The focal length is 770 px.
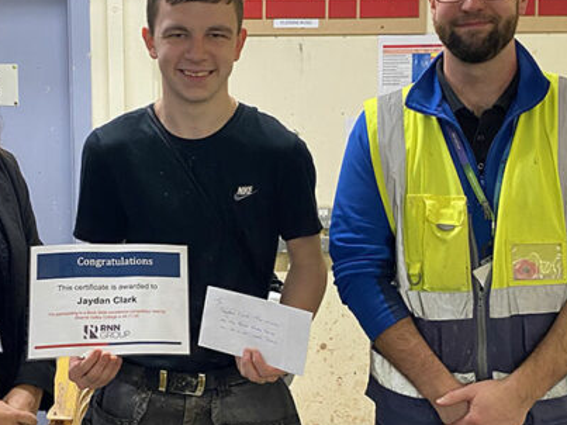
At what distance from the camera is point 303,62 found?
3.34 m

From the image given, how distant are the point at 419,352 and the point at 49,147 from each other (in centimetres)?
224

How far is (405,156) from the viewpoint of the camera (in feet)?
5.49

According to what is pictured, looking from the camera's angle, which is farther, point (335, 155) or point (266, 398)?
point (335, 155)

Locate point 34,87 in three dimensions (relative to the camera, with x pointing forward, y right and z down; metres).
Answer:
(3.31, -1.08, -0.54)

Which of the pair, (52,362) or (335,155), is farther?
(335,155)

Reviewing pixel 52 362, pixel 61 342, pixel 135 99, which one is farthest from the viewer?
pixel 135 99

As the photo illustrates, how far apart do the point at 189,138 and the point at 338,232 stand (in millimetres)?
391

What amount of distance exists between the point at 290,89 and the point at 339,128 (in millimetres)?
275

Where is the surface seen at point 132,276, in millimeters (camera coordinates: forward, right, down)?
(1539, -305, 129)

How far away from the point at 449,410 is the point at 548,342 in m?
0.25

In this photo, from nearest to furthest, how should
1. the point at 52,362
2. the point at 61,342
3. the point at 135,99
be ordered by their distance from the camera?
the point at 61,342
the point at 52,362
the point at 135,99

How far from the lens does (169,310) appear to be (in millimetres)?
1548

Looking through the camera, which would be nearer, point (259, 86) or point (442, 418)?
point (442, 418)

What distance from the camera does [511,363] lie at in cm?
165

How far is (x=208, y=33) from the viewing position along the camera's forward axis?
1.58 metres

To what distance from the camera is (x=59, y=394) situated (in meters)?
2.23

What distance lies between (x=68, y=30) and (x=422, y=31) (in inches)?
59.8

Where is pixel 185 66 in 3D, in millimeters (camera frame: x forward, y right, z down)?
(1563, -200, -295)

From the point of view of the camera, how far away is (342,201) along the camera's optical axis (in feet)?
5.64

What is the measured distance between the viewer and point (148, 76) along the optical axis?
3284 millimetres

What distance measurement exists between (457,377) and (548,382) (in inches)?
7.0

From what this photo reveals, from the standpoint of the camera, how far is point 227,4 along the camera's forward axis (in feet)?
5.22
